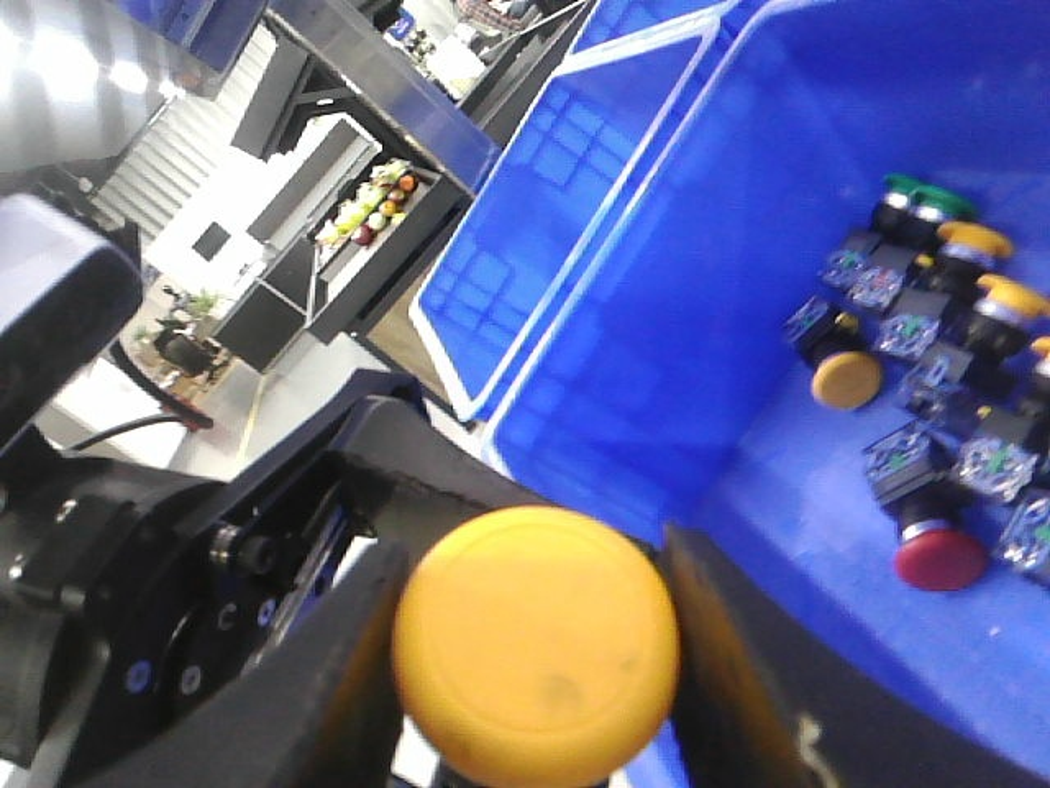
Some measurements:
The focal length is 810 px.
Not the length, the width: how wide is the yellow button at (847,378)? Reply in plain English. I'd put it at 38 millimetres.
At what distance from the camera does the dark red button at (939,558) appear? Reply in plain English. I'd say 367 millimetres.
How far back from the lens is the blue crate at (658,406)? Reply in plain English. The depth is 535 millimetres.
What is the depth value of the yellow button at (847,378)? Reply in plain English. Looks like 469 millimetres.
